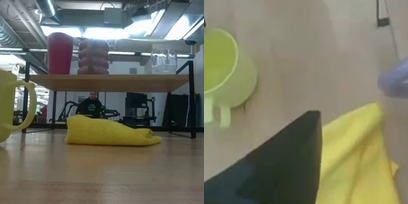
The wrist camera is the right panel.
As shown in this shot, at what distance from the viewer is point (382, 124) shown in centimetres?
45.8

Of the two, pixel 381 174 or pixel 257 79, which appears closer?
pixel 381 174

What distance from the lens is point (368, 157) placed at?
452 millimetres

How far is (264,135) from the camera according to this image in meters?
0.503

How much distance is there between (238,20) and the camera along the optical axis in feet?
1.853

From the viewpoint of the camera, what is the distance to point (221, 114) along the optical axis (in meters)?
0.489

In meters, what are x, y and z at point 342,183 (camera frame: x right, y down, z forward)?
(0.047, 0.099, 0.448)

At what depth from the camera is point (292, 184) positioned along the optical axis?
84mm

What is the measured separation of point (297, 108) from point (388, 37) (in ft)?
0.547

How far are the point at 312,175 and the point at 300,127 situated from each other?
14 mm

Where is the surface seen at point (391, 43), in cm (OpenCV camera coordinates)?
(12.5, -8.4, 50.7)

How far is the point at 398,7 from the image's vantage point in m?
0.358

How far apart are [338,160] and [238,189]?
15.09 inches

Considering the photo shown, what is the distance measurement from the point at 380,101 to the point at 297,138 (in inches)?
16.14

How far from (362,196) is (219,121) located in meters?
0.210

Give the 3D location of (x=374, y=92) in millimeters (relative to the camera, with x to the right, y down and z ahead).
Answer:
(97, -14, 492)

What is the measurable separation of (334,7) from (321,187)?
0.266 metres

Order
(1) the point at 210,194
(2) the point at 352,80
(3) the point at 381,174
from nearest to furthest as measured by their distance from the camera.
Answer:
(1) the point at 210,194 < (3) the point at 381,174 < (2) the point at 352,80

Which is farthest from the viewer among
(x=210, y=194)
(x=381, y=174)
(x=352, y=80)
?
(x=352, y=80)

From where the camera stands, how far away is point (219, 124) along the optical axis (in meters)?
0.501

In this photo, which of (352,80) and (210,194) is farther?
(352,80)

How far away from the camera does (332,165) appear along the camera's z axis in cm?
44.2
